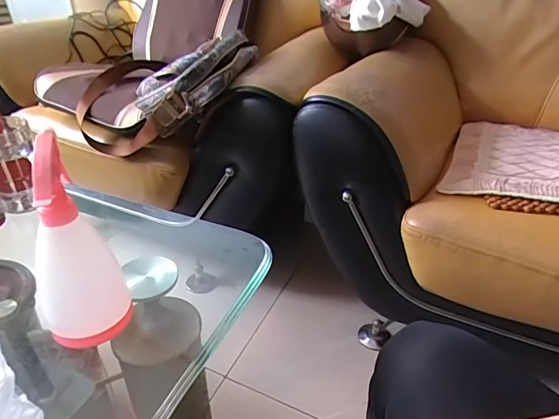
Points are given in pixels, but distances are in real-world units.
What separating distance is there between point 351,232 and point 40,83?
0.855 metres

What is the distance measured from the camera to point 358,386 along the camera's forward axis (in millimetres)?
893

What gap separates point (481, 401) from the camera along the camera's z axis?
34.5 cm

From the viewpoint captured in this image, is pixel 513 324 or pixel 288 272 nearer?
pixel 513 324

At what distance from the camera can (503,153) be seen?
2.700ft

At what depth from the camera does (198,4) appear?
118.2cm

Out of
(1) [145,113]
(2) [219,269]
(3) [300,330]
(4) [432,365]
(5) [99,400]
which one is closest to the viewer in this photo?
(4) [432,365]

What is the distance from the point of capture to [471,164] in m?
0.807

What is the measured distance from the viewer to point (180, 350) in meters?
0.545

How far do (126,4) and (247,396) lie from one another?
1468 mm

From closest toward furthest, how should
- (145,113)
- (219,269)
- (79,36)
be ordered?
1. (145,113)
2. (219,269)
3. (79,36)

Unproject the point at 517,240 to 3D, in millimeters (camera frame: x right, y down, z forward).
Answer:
(374, 48, 640)

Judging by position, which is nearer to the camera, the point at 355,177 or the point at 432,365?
the point at 432,365

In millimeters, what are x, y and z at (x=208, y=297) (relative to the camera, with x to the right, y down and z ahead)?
(-195, 243, 1116)

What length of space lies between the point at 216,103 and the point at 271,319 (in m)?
0.545

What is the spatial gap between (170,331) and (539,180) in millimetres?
654

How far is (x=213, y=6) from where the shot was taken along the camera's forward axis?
1.150 m

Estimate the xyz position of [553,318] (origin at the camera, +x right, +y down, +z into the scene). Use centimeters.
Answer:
(44.8, 17.9, 66.4)

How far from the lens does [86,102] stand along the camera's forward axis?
3.128 feet

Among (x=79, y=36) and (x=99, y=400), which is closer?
(x=99, y=400)

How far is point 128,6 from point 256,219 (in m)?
1.105

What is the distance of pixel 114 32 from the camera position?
1482 millimetres

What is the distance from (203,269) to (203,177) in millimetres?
339
